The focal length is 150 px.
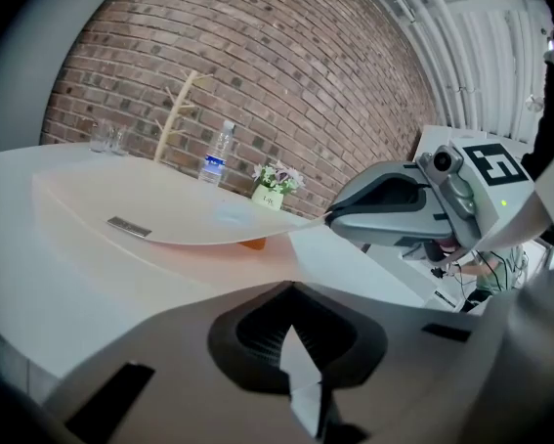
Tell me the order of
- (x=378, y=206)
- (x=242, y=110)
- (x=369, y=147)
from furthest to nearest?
(x=369, y=147)
(x=242, y=110)
(x=378, y=206)

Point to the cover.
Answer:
[165, 214]

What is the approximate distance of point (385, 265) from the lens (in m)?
0.94

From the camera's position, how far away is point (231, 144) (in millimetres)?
526

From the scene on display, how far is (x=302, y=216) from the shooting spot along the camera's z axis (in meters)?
0.80

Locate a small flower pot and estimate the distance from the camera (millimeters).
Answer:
(269, 191), 561 millimeters

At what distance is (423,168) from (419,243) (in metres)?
0.08

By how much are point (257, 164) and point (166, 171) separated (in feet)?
1.14

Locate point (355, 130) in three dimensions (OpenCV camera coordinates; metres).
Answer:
(0.431, -0.511, 0.669)

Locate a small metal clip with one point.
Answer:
(129, 226)

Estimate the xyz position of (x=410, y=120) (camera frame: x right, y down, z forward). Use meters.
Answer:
(1.094, -0.831, 0.773)

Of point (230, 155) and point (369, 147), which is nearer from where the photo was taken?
point (230, 155)

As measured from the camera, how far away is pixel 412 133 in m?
0.84

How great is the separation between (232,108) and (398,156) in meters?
1.21

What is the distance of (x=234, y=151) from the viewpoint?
1.778 feet

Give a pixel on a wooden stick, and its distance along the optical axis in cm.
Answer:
[176, 111], 34.7 cm

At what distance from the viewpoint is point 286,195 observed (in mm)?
711

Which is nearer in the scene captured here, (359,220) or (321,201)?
(359,220)

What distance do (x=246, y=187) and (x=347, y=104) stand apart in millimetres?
677

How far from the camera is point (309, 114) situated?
1.845 ft

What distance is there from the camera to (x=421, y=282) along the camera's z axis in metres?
0.69

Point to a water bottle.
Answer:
[213, 160]
